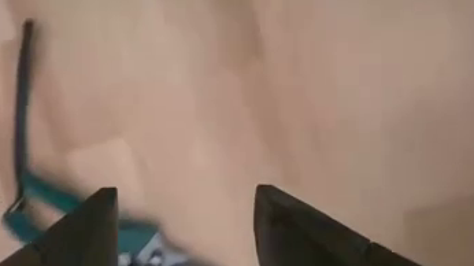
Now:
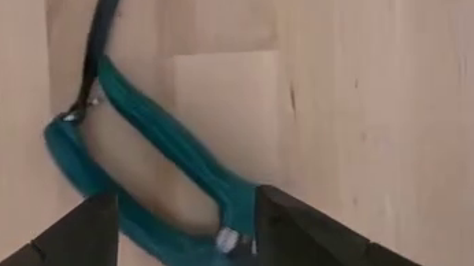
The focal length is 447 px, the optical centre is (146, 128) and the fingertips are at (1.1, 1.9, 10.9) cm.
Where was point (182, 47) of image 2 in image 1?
[68, 146]
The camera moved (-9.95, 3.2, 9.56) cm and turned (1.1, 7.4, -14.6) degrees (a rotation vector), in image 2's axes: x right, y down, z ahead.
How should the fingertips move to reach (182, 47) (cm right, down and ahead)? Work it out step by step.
In image 1: (68, 146)
Lens distortion: small
Corrected for the turn = (68, 146) rotated by (-1.1, -7.4, 14.6) degrees = (4, 127)
Disparity in x = 4 − 182 = -178 px
Pixels from centre = 4 − 146 = -142 px
Depth = (focal length × move right − pixels from centre × move ahead) ÷ disparity = (447 × (-9.95) − (-142) × 9.56) ÷ (-178) = (-4447.65 − (-1357.52)) ÷ (-178) = -3090.13 ÷ (-178) = 17.4 cm
Right of the camera = (x − centre x) × depth ÷ focal length = (182 − 146) × 17.4 ÷ 447 = 1.4 cm
Down from the camera = (y − centre y) × depth ÷ focal length = (47 − 128) × 17.4 ÷ 447 = -3.2 cm
Offset = (right, down, depth) − fingertips = (1.4, -3.2, 17.4) − (1.1, 1.9, 10.9) = (0.3, -5.1, 6.5) cm
Is that point where the fingertips would close? no
